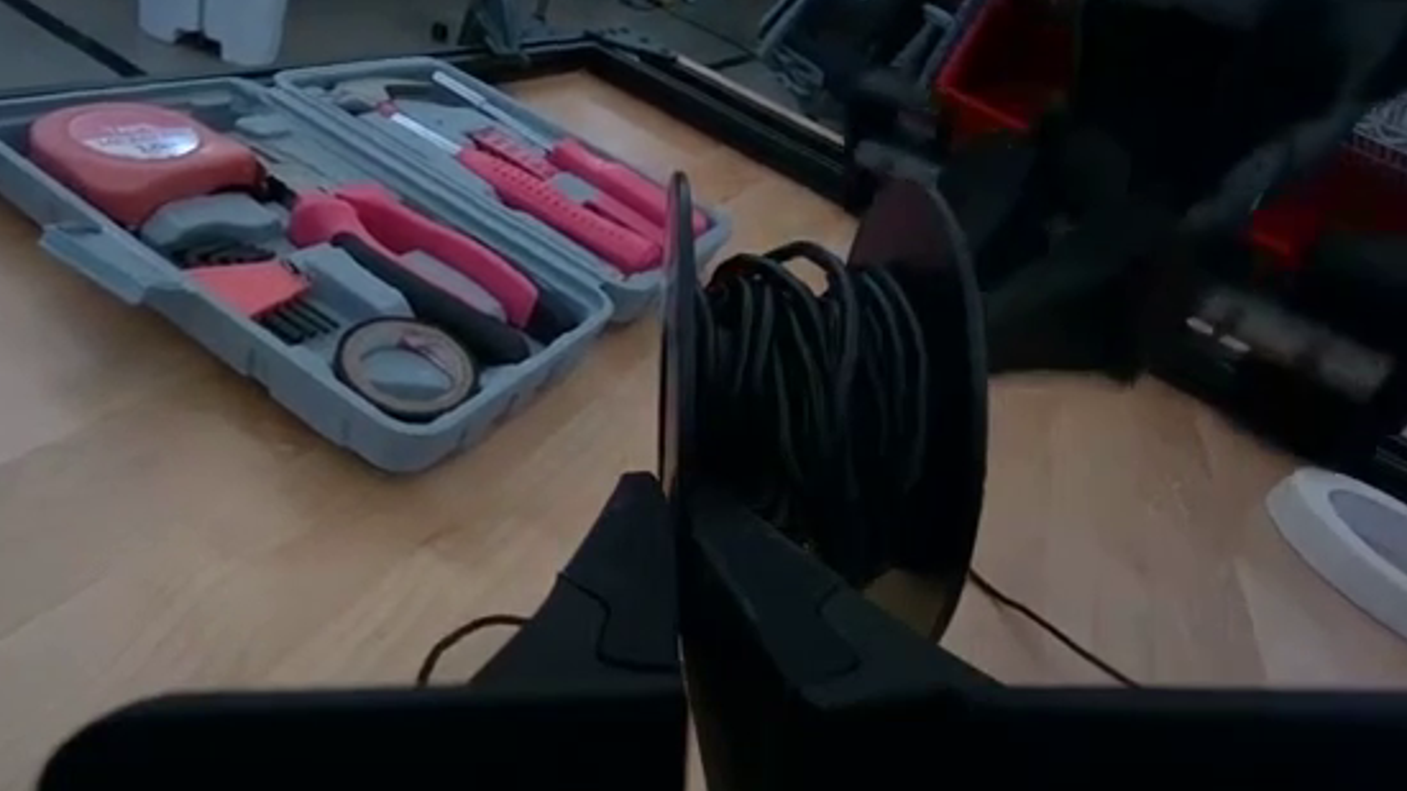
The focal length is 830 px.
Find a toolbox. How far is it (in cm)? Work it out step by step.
Position in the image: (310, 249)
Edges: (33, 97), (546, 386)
Span in pixels = sqrt((546 - 33)^2 + (386 - 97)^2) = 589 px
Physical span: about 20.9 cm
Depth = focal length * physical span / span in pixels = 830 * 20.9 / 589 = 29.5 cm
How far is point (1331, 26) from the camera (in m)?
0.220
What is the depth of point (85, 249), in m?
0.226
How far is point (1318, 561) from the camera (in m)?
0.392
